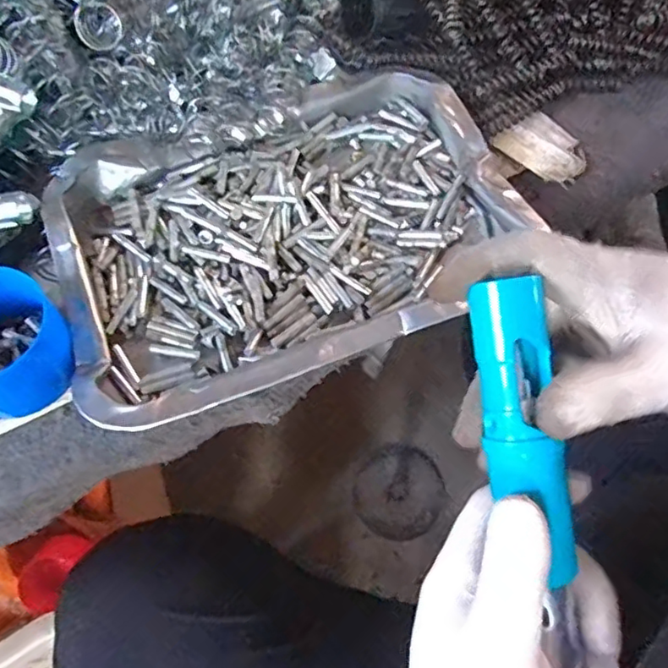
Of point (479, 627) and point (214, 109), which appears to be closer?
point (479, 627)

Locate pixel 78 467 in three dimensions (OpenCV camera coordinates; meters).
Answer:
(-0.132, 0.069, 0.309)

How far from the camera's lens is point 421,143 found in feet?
1.201

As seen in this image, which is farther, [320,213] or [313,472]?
[313,472]

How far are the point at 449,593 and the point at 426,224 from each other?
19.6cm

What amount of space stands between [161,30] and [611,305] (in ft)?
1.083

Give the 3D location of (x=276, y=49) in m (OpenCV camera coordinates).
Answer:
(-0.038, -0.187, 0.394)

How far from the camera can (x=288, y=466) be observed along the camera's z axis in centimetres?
92.1

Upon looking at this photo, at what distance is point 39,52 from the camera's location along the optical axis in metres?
0.360

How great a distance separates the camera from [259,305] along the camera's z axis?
0.322 metres

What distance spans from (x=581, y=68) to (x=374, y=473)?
62.2 cm

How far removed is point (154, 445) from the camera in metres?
0.333

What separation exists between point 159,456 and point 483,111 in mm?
300

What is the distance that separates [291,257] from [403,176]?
86mm

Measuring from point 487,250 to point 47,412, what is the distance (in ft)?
0.786

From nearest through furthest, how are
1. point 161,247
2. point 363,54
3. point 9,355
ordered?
1. point 9,355
2. point 161,247
3. point 363,54

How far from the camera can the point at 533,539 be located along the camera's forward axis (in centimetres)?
21.7

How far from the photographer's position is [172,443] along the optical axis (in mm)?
339

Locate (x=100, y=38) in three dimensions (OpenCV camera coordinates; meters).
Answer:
(-0.149, -0.188, 0.381)

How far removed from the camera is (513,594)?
221 mm

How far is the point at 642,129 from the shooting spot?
38.2 centimetres

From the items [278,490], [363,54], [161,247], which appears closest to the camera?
[161,247]

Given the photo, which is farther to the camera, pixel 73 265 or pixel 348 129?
pixel 348 129
